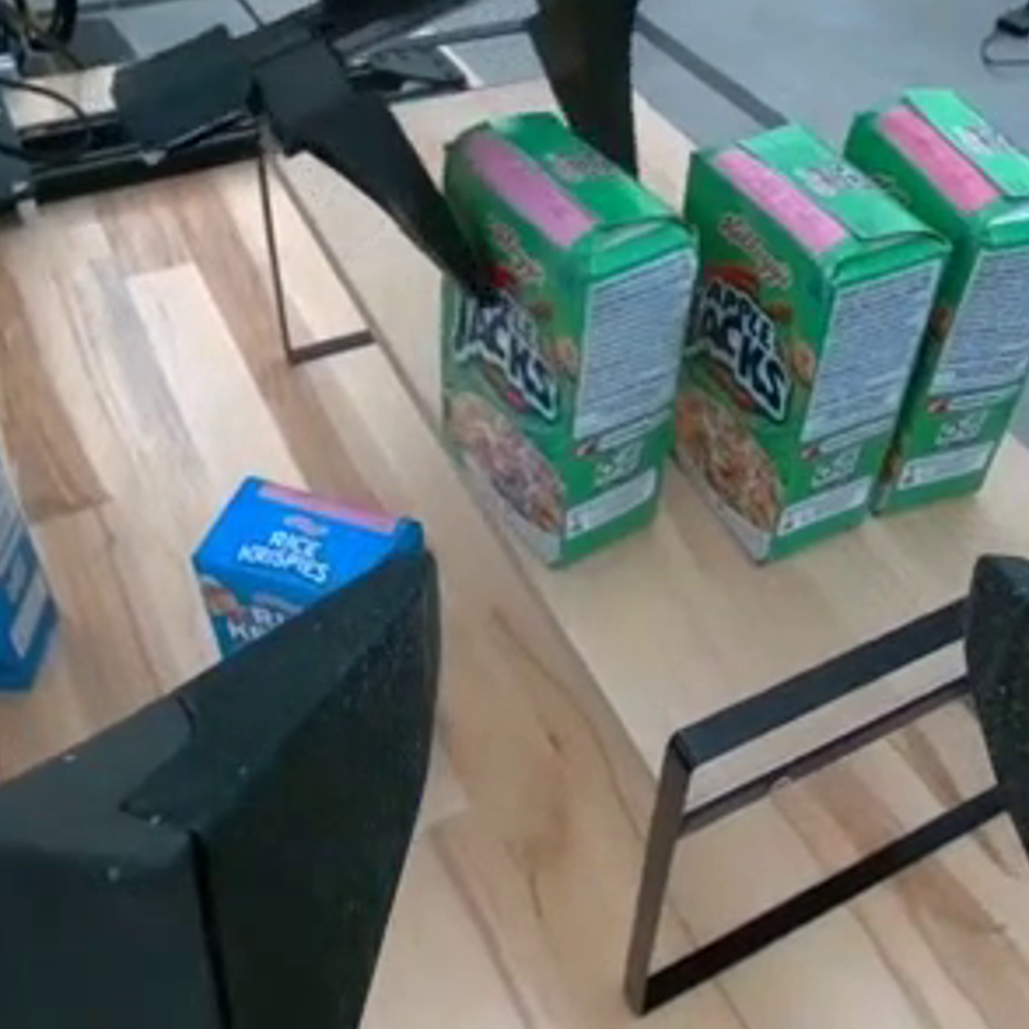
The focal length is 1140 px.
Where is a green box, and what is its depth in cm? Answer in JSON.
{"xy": [929, 145], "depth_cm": 34.7}
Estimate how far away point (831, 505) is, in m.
0.38
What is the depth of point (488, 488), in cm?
39.7
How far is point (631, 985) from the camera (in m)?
0.40
